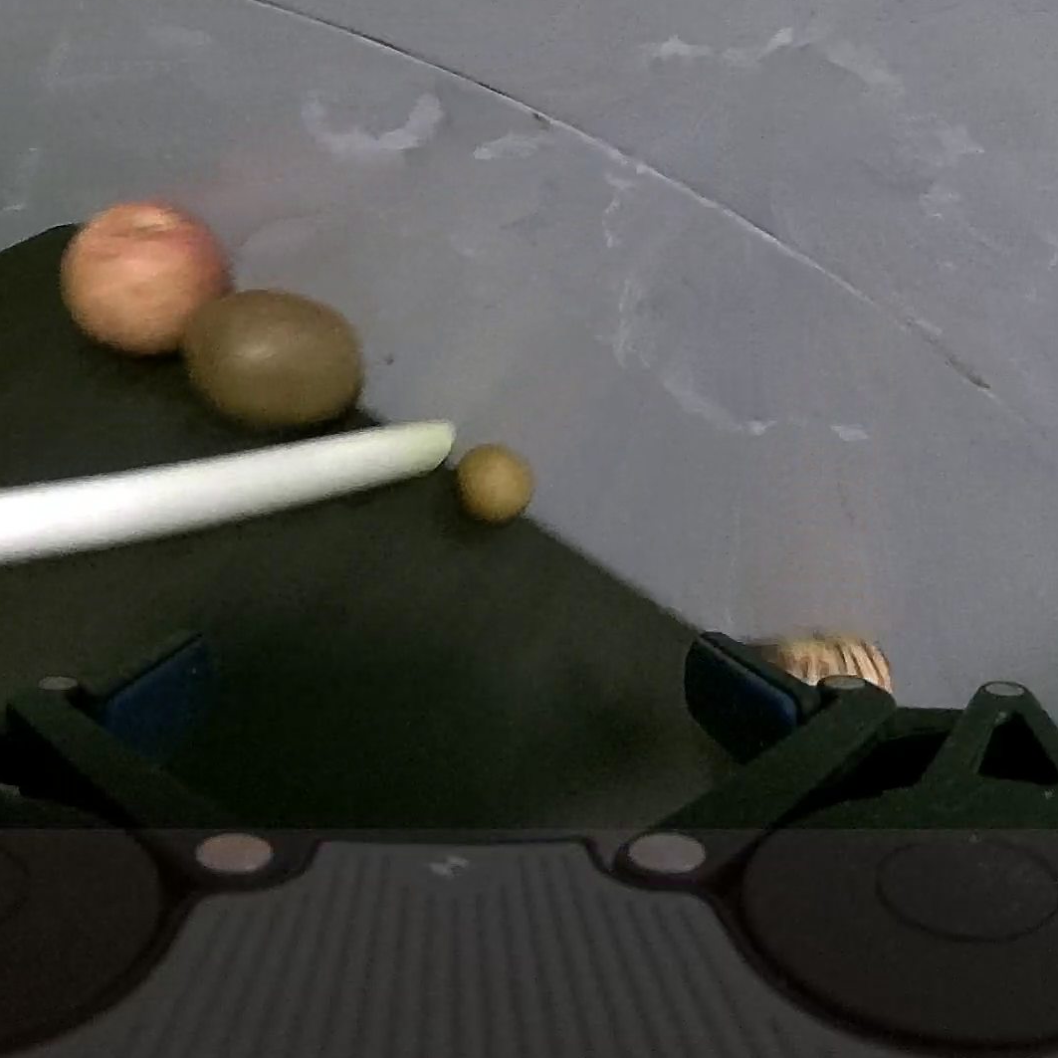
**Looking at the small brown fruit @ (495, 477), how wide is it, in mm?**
The small brown fruit @ (495, 477): about 29 millimeters.

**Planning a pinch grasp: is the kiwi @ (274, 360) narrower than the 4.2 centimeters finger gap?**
no

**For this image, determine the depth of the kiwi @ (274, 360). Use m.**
It's roughly 0.259 meters from the lens.

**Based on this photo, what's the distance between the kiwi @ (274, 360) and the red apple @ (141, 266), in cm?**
The distance is about 7.0 centimeters.

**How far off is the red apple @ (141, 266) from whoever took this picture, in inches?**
That's 10.5 inches.

